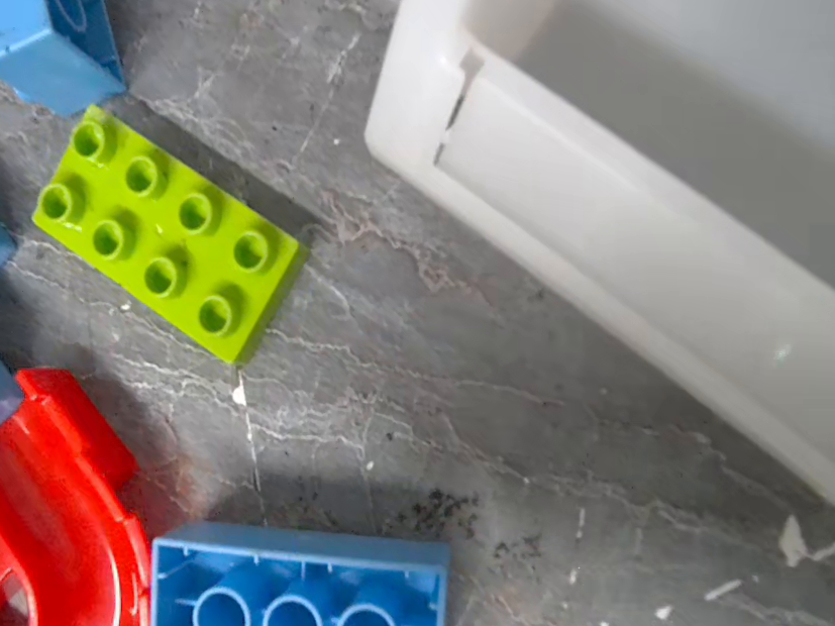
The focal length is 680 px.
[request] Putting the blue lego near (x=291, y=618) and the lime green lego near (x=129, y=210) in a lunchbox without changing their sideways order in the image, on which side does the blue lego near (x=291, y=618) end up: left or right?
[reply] right
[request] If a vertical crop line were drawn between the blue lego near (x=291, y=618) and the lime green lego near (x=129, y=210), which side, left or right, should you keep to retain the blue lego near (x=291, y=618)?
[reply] right
